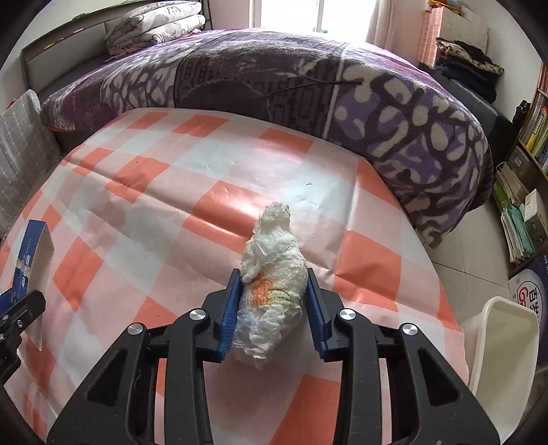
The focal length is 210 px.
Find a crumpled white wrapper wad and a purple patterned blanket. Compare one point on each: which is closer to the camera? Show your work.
Crumpled white wrapper wad: at (274, 240), depth ≈ 10.9 cm
Purple patterned blanket: at (274, 86), depth ≈ 24.2 cm
Comparison: 10.9 < 24.2
Answer: crumpled white wrapper wad
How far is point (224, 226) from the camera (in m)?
0.14
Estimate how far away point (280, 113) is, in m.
0.26
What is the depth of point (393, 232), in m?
0.17
